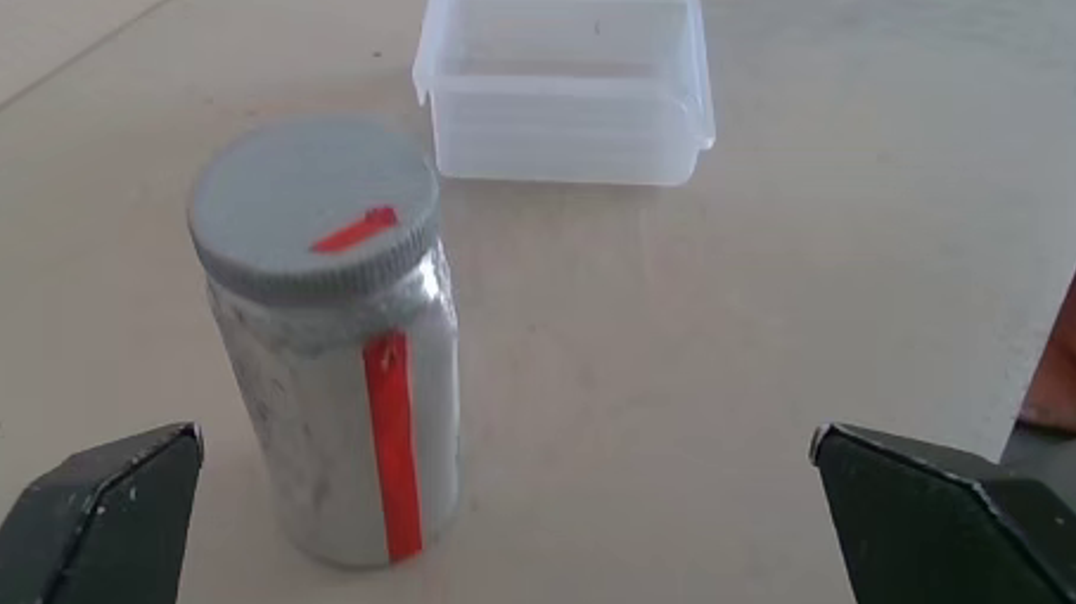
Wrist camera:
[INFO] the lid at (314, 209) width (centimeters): 4.6
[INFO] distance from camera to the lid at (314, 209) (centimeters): 17.4
